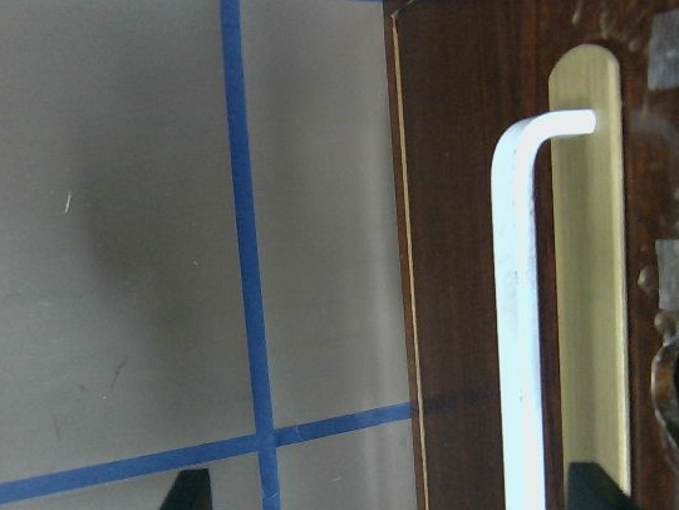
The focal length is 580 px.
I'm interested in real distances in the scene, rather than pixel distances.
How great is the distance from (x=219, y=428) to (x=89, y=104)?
175 millimetres

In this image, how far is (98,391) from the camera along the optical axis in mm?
286

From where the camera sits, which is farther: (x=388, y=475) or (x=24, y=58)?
(x=388, y=475)

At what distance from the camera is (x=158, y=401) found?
29.6cm

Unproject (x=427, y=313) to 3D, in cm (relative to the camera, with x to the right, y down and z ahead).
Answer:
(4.8, 3.2, 31.5)

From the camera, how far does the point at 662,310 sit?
171 mm

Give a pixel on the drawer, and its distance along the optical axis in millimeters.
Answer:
(462,282), 280 millimeters

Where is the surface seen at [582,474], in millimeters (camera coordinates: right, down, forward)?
(57, 52, 136)

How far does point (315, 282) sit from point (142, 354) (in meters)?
0.098

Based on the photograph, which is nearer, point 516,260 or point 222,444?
point 516,260

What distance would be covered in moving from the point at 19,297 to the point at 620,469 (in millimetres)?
261

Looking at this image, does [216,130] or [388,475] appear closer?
[216,130]

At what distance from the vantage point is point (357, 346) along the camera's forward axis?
0.333m

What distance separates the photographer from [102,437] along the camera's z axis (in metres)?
0.287

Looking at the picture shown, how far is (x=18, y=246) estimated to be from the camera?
0.889ft

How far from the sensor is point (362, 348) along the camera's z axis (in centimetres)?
33.4

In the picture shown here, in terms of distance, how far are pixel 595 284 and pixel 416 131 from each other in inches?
5.74

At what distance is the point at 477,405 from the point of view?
0.278 metres
